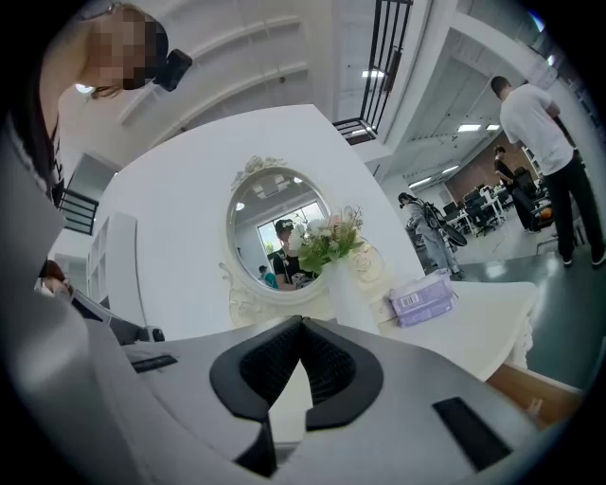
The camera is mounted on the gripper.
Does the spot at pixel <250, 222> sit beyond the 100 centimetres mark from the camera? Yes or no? no
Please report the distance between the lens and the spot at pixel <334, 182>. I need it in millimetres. 603 millimetres
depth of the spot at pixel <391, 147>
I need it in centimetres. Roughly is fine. 213 centimetres
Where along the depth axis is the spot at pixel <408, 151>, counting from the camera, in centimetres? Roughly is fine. 228 centimetres
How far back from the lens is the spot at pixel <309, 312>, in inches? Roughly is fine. 19 inches
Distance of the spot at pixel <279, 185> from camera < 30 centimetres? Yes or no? no
